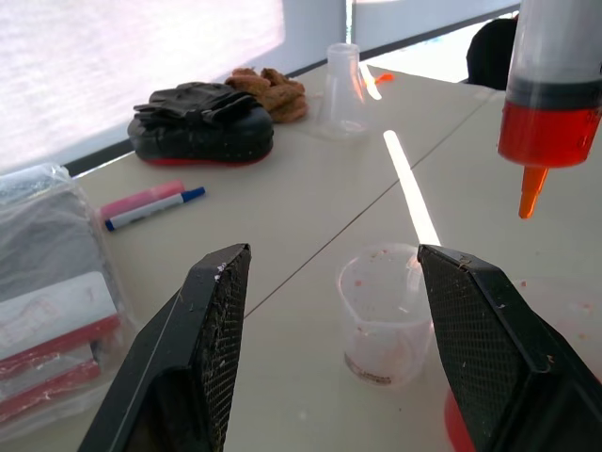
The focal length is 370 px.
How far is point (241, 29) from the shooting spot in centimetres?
89.3

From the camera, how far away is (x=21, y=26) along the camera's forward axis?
1.954 feet

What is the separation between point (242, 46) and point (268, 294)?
763 millimetres

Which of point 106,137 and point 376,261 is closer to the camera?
point 376,261

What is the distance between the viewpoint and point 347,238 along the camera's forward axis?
1.366ft

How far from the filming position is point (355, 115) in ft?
1.937

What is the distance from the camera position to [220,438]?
0.071 m

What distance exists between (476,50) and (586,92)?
0.891 m

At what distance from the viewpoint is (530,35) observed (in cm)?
15.0

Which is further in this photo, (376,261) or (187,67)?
(187,67)

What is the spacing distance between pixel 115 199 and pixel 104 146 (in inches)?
13.15

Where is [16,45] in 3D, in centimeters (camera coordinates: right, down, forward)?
(-46.5, -29.8, 60.2)

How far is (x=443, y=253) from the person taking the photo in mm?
92

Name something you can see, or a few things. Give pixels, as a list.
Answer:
- empty clear plastic cup (382, 315)

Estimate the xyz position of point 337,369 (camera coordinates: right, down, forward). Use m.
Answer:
(0.029, 0.115, 0.300)

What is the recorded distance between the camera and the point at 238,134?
523mm

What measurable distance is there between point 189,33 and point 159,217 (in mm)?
538
